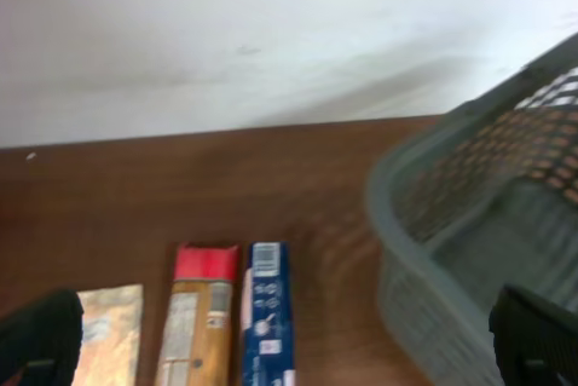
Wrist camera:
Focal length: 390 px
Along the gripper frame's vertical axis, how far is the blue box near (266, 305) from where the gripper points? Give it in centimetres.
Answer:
It's 28.2 centimeters down in the gripper's frame.
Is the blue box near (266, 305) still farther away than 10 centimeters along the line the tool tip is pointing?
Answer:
Yes.
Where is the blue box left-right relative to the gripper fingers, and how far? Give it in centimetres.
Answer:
I'd say 4.2 centimeters to the left.
